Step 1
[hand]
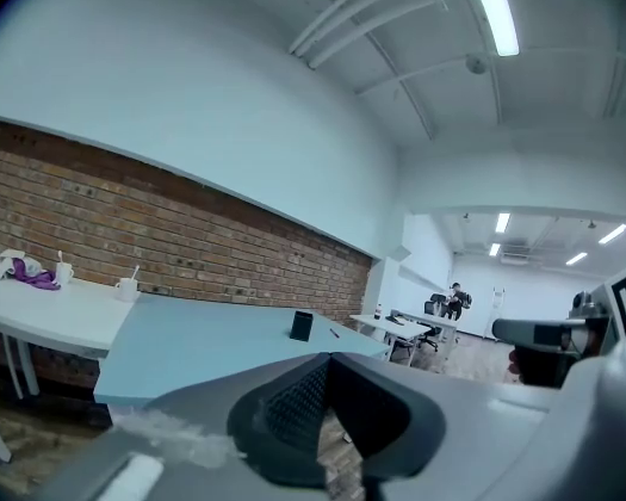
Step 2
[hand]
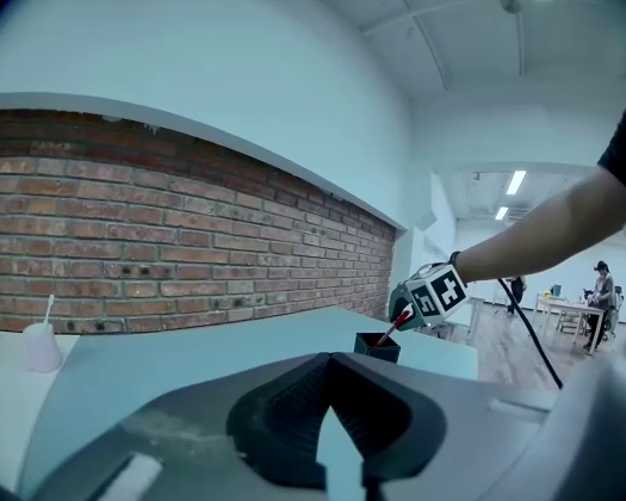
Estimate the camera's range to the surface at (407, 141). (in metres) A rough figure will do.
1.5
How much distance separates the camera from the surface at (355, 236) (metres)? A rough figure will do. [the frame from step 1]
1.6
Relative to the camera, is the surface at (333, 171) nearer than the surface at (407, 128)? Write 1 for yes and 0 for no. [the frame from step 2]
1
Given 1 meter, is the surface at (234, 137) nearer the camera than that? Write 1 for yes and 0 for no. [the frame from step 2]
1
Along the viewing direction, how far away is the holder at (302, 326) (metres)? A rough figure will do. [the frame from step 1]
0.8
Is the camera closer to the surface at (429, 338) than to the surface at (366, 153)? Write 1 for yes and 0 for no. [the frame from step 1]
0
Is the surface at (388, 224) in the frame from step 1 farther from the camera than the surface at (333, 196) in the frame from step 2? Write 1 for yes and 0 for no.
1
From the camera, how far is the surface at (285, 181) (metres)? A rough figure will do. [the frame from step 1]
1.1
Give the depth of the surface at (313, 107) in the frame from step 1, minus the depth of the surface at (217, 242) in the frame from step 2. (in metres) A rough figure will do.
0.6
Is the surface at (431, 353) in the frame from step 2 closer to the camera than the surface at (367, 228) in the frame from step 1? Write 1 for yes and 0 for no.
1
